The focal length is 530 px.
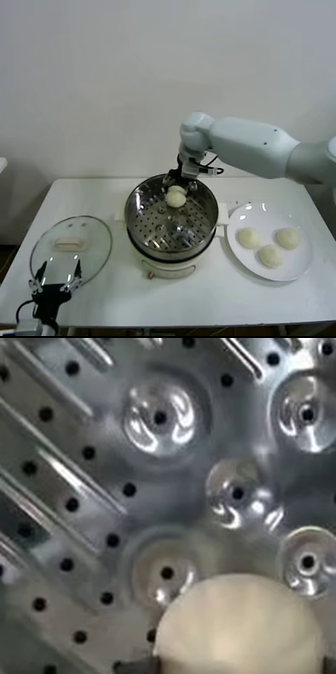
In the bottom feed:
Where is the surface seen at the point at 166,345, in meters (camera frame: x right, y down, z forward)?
(0.000, -0.072, 0.246)

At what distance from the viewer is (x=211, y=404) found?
0.249 m

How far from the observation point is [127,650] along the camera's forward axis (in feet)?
0.843

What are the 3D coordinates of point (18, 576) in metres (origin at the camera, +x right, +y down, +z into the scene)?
(-0.067, 0.032, 0.244)

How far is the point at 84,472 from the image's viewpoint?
0.245m

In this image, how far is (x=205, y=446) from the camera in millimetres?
250

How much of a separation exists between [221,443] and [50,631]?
0.119 m

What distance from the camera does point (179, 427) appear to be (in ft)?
0.814

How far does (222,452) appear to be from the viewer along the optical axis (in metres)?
0.251

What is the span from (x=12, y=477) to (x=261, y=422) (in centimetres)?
11.7

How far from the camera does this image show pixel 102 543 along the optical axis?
0.816 ft

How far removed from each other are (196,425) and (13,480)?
0.086 metres

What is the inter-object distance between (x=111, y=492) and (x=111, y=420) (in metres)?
0.033

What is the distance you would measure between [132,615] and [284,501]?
0.302 feet

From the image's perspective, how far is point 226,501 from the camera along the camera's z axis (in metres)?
0.253

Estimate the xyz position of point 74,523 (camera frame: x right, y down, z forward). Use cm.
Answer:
(-4.2, 0.9, 24.7)

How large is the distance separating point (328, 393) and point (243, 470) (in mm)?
56

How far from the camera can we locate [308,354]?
0.826ft
